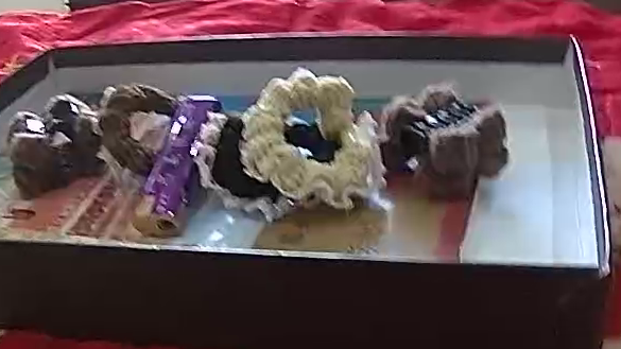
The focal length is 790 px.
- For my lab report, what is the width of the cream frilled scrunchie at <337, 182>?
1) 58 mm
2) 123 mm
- 1
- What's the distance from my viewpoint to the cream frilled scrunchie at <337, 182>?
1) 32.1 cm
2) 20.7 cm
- 1
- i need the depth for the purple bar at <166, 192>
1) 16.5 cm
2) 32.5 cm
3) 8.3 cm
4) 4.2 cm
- 2
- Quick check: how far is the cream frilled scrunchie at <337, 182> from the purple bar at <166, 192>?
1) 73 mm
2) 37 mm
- 1
